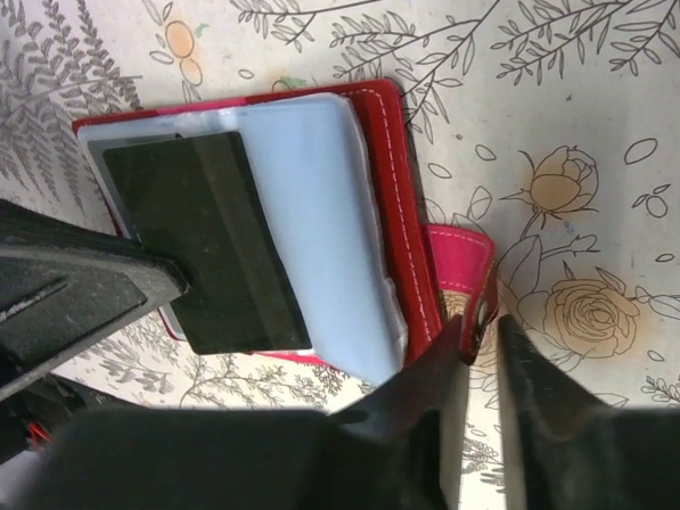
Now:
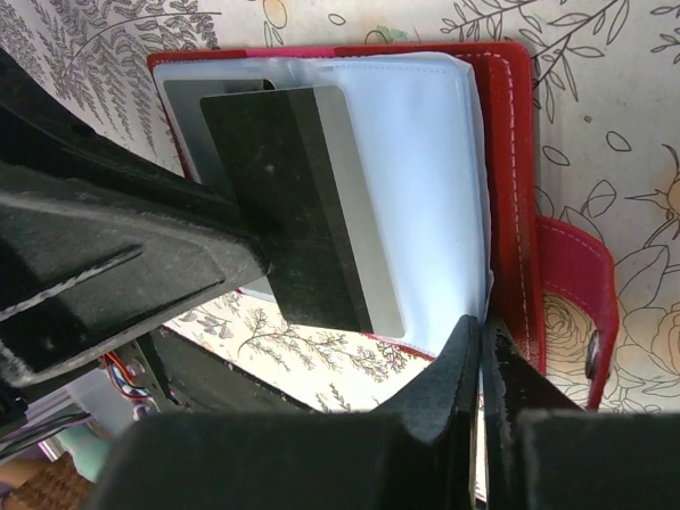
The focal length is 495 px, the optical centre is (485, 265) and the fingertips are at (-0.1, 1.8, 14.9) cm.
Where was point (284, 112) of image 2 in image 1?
[188, 156]
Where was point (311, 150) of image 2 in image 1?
[216, 187]
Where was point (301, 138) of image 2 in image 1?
[206, 177]
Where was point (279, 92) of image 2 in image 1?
[184, 139]
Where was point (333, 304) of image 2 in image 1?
[244, 328]
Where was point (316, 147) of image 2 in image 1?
[220, 184]
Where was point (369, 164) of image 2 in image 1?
[268, 193]
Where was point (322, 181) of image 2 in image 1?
[228, 213]
